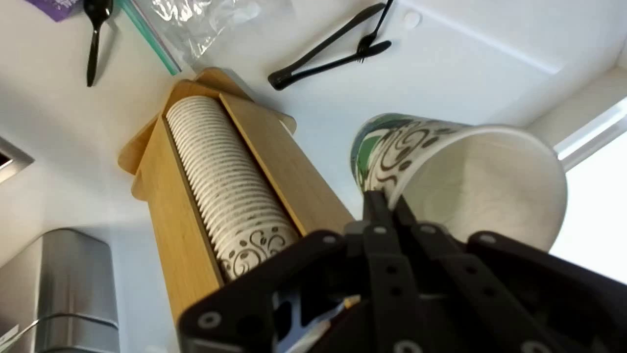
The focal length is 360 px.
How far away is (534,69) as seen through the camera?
91.1cm

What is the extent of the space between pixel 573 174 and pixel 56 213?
1302 millimetres

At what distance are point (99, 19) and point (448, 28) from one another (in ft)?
1.93

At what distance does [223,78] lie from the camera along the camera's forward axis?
1.827 ft

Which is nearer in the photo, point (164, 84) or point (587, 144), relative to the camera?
point (164, 84)

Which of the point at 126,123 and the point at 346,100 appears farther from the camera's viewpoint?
the point at 346,100

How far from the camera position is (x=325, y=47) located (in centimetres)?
60.4

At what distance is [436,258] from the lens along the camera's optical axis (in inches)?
4.17

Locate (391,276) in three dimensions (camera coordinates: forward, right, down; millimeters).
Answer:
(94, 20, 26)

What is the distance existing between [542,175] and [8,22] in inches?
21.10

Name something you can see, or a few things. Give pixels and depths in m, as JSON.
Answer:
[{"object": "stacked cups", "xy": [228, 181], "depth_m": 0.385}]

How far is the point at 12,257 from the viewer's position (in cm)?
57.8

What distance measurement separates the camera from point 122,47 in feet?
1.54

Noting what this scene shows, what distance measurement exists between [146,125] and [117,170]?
0.308 feet

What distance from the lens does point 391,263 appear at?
3.94 inches

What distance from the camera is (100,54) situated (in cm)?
46.3

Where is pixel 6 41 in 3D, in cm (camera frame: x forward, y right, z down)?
(41.0, -35.3, -15.7)

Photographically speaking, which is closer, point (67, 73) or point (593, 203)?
point (67, 73)
